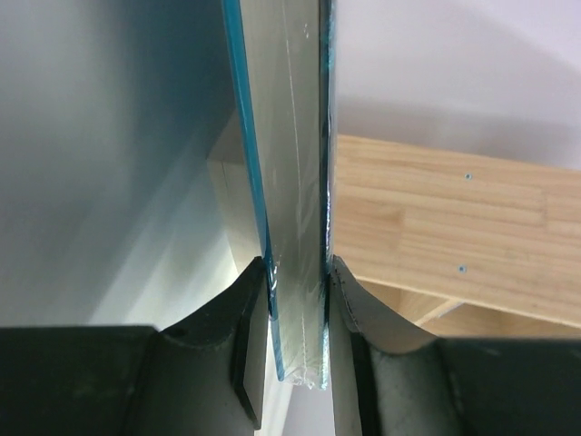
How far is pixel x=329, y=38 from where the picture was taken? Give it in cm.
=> About 7.9 cm
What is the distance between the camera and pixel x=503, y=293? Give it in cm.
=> About 39.8 cm
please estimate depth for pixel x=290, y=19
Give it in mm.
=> About 77 mm
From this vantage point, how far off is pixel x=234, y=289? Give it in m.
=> About 0.103 m
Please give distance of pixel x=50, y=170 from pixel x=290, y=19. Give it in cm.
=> About 7.2 cm
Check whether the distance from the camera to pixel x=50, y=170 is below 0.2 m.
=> Yep
